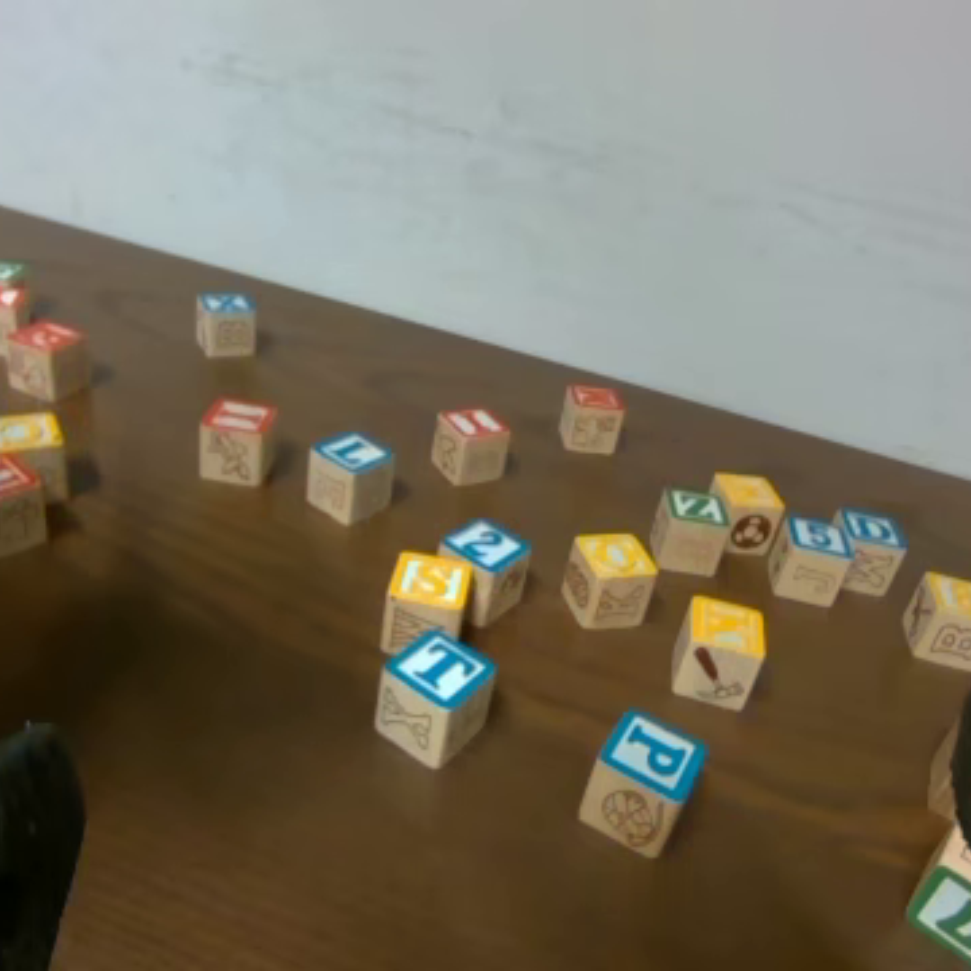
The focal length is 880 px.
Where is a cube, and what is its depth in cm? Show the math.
Pixel: (481, 543)
Edge pixels: (472, 521), (509, 608)
Size in pixels = √((509 − 472)² + (608 − 521)²) = 95 px
Actual size ≈ 4.1 cm
Distance = focal length × actual size / size in pixels = 880 × 4.1 / 95 = 38.0 cm
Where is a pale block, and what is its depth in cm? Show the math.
Pixel: (608, 575)
Edge pixels: (610, 535), (610, 627)
Size in pixels = 627 − 535 = 92 px
Actual size ≈ 4.0 cm
Distance = focal length × actual size / size in pixels = 880 × 4.0 / 92 = 38.3 cm
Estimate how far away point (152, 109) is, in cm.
63.8
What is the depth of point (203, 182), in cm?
65.2
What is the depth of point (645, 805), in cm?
28.3
